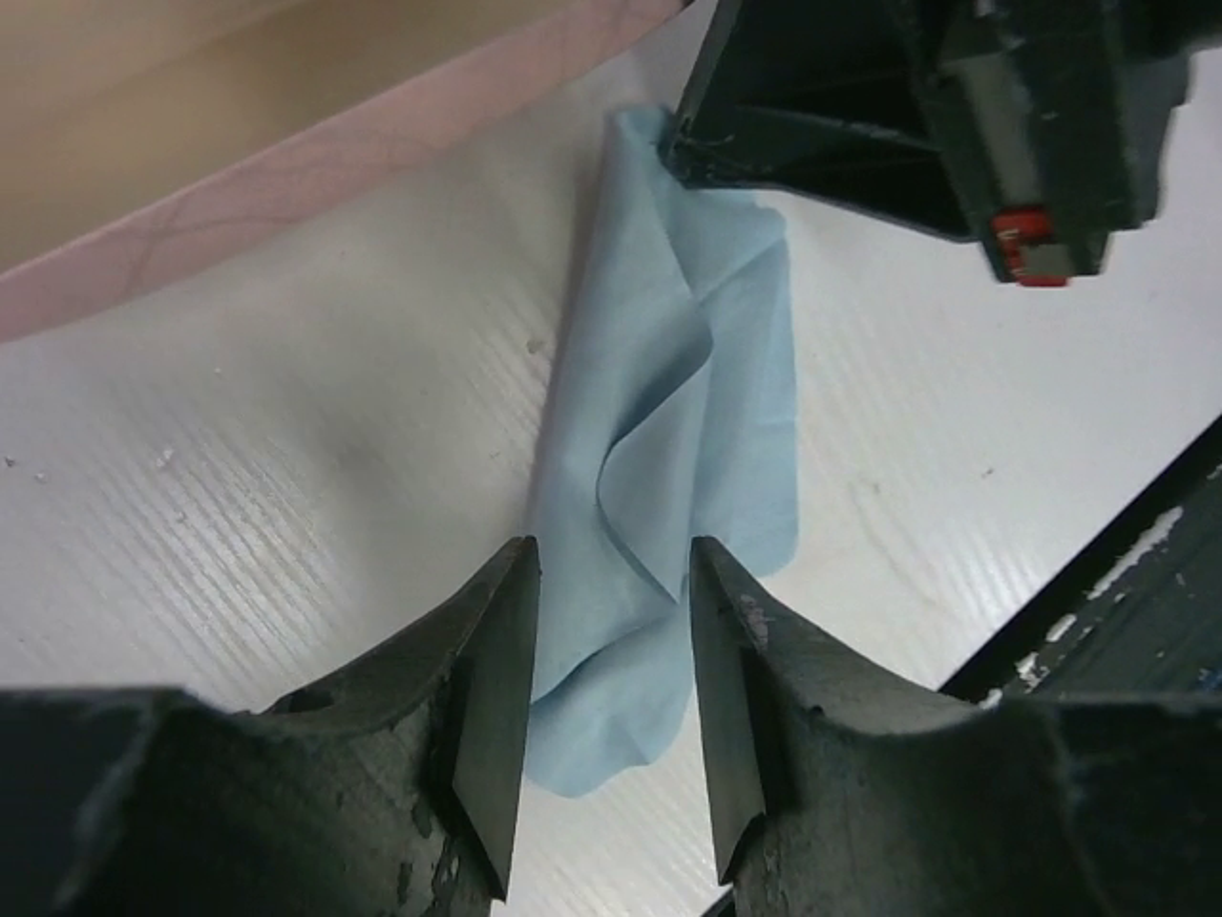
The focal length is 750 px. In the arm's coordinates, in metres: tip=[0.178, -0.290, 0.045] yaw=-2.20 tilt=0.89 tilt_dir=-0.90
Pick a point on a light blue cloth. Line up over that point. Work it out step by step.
Light blue cloth: pixel (669, 440)
Going straight down, the gripper lands at: (571, 533)
Error right in the image: about 0.022 m
Error up in the image: about 0.022 m
Image right, in the arm's axes = (cos(yaw), sin(yaw)) = (cos(-2.20), sin(-2.20)) = (-0.589, -0.808)
Image up, in the arm's axes = (-sin(yaw), cos(yaw)) = (0.808, -0.589)
Move = error right * image right + error up * image up = 0.022 * (-0.589, -0.808) + 0.022 * (0.808, -0.589) = (0.005, -0.031) m
New position = tip + move = (0.178, -0.290) + (0.005, -0.031) = (0.183, -0.321) m
Length of the move = sqrt(0.005^2 + (-0.031)^2) = 0.031 m
Lined up already (within 0.02 m)? 0.031 >= 0.02, so no
